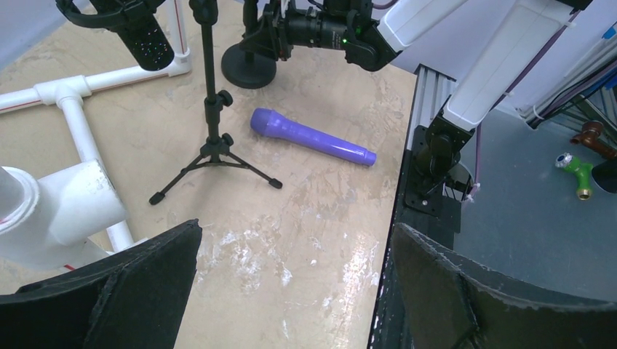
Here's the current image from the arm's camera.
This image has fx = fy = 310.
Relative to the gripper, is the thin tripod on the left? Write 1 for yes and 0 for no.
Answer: 1
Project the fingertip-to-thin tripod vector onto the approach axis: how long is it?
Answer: Roughly 195 millimeters.
